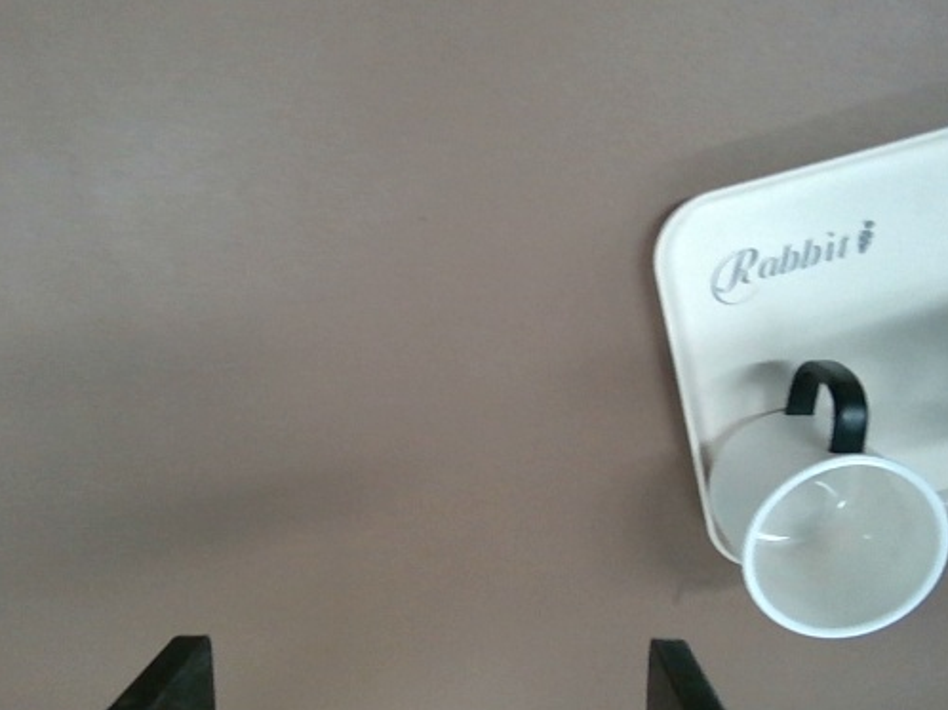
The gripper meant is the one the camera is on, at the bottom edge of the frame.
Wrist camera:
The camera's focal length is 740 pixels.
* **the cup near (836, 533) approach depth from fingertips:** 25.8cm
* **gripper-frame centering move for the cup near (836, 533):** 21.8cm to the right, 3.8cm down
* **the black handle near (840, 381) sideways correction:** 18.1cm to the right
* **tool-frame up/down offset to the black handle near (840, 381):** 5.5cm up
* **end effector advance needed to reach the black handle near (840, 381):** 18.6cm
